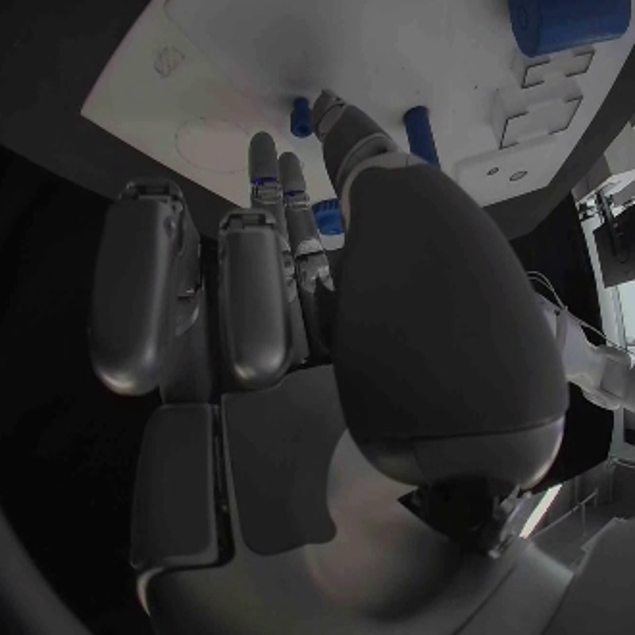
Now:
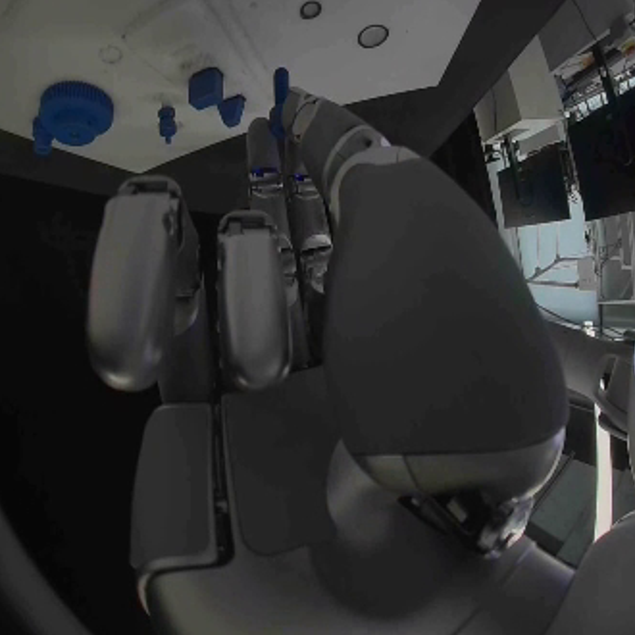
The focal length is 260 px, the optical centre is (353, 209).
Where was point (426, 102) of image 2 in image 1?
[538, 195]
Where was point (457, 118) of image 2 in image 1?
[558, 200]
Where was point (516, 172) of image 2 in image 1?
[612, 227]
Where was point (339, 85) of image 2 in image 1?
[491, 198]
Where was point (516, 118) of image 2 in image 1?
[607, 174]
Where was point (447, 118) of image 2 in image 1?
[551, 201]
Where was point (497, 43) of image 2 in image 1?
[586, 155]
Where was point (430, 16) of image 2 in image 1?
[548, 158]
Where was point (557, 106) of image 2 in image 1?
out of view
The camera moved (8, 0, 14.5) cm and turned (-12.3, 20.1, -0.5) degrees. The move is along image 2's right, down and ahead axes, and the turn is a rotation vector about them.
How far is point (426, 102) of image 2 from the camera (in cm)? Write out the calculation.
In image 1: (538, 195)
Lens distortion: too large to triangulate
Estimated depth ≈ 31.7 cm
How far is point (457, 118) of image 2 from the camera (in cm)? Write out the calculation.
In image 1: (558, 200)
Lens distortion: too large to triangulate
Estimated depth ≈ 39.5 cm
